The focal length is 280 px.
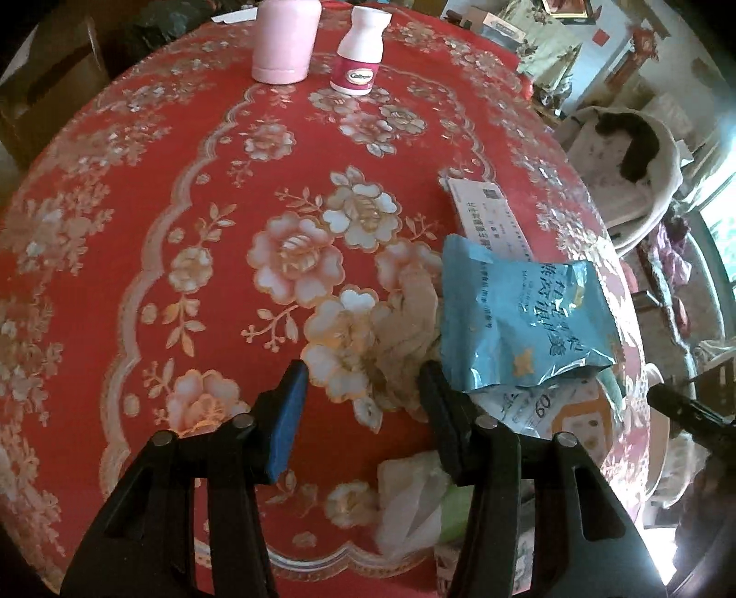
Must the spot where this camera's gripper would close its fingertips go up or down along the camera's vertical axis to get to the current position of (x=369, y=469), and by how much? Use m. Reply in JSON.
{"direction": "down", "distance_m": 0.051}

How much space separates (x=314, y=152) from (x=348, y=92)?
0.13 meters

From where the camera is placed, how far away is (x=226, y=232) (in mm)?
157

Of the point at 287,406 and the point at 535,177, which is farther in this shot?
the point at 535,177

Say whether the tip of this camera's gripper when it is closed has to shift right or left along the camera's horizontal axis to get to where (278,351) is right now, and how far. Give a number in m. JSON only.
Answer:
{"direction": "left", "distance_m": 0.043}

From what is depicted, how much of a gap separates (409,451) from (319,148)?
22.4 cm

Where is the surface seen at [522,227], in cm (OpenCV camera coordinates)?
(15.2, -7.1, 23.5)

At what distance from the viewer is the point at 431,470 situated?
0.12m

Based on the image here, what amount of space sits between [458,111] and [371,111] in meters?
0.15

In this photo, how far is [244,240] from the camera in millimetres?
158

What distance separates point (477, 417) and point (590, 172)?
104.9cm

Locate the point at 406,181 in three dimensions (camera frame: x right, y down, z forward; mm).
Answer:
(34, -97, 214)

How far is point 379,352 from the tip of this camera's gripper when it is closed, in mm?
24

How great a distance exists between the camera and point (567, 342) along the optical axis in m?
0.11

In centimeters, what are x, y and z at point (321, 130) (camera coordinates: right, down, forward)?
(-3.8, -15.1, 21.8)

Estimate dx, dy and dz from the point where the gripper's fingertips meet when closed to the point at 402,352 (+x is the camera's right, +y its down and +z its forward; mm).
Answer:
(21, -7, 21)

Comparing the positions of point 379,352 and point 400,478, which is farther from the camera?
point 379,352

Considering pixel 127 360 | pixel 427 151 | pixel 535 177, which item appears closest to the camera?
pixel 127 360

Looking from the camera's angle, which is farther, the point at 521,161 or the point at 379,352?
the point at 521,161

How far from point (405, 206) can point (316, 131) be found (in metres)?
0.11

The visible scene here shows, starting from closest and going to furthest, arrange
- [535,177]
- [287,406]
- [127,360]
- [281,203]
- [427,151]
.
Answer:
1. [287,406]
2. [127,360]
3. [281,203]
4. [427,151]
5. [535,177]

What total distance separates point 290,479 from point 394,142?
270 mm

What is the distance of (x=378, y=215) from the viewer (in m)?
0.19

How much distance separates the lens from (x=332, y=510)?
0.367 feet

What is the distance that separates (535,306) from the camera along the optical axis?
0.12 metres

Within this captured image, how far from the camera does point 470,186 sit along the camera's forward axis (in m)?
0.20

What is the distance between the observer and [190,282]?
139mm
